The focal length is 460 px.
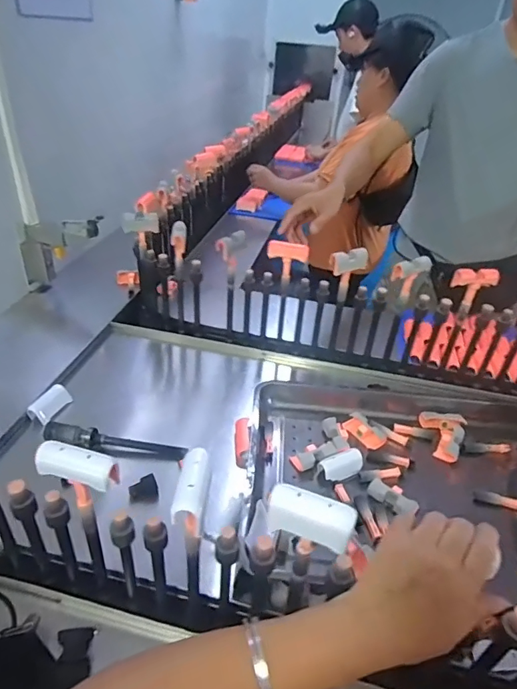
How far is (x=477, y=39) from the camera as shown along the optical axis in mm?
1130

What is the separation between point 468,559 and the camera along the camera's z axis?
358 millimetres

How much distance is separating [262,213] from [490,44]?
3.188 feet

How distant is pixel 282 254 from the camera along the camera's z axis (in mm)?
914

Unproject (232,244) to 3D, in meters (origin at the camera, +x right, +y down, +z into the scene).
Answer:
(-0.053, -0.202, 0.935)

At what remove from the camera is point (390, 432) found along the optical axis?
83.8cm

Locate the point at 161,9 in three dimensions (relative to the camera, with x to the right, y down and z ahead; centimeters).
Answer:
(-39.8, -137.2, 190.0)

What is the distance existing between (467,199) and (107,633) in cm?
118.6

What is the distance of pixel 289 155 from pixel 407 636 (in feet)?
8.394

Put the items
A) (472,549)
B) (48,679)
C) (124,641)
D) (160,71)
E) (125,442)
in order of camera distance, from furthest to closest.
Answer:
(160,71) > (125,442) > (124,641) > (48,679) > (472,549)

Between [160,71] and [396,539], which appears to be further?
[160,71]

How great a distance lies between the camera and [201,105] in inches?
93.24

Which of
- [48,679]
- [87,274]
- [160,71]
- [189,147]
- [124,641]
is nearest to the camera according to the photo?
[48,679]

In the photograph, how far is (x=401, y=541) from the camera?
0.377 metres

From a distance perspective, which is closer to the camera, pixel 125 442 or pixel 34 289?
pixel 125 442

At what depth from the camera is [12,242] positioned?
3.882ft

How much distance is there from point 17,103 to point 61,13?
25.4 cm

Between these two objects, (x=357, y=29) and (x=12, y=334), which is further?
(x=357, y=29)

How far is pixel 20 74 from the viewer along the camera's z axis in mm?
1092

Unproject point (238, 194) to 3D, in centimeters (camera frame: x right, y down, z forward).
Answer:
(-8.3, -61.0, 188.3)

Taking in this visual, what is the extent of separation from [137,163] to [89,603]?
5.424ft

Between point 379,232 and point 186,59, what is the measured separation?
126.2 cm

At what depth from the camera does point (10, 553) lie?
575mm
